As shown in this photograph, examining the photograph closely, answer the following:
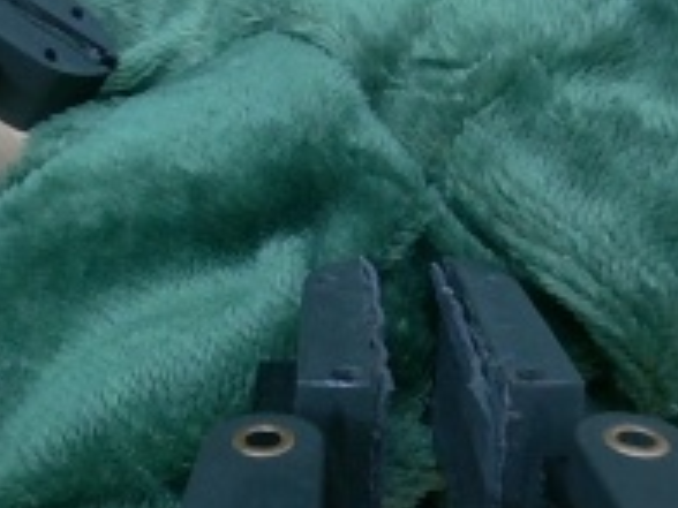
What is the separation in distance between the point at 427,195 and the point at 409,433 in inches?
1.26

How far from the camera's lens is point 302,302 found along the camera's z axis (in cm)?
9.0

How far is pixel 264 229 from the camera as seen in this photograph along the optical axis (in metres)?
0.107

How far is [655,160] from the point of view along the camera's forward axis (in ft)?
0.376

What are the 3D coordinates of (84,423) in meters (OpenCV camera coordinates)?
(-0.030, 0.020, 0.087)

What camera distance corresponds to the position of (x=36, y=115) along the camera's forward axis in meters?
0.158

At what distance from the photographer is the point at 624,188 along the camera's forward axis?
0.106m

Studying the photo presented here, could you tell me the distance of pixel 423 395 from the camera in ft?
0.332

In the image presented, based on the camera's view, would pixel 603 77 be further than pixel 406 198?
Yes

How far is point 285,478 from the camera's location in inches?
2.48

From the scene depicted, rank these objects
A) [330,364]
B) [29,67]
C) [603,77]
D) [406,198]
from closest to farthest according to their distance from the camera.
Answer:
[330,364] → [406,198] → [603,77] → [29,67]

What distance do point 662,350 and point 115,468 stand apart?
0.221ft

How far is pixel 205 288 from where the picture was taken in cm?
10.0

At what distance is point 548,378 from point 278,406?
2.8 cm

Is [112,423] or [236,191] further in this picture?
[236,191]

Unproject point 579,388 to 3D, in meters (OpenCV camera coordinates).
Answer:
(0.023, 0.013, 0.072)

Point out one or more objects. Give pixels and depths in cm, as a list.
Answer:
- green cloth (437, 119): 11.1 cm

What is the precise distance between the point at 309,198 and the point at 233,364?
0.026m
